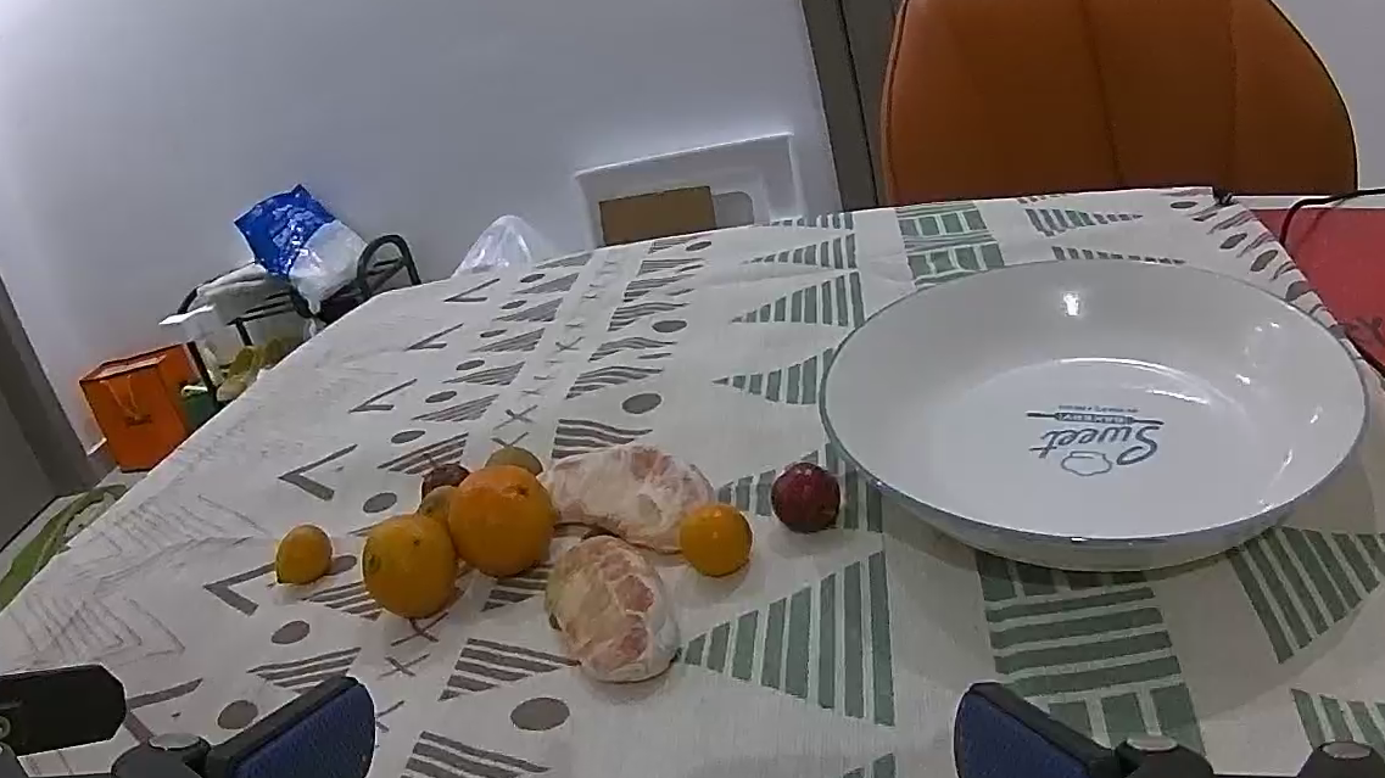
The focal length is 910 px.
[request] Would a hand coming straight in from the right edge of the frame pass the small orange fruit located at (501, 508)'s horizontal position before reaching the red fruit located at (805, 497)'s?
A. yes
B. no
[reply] B.
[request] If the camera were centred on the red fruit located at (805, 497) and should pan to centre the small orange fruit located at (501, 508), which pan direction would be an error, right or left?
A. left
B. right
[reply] B.
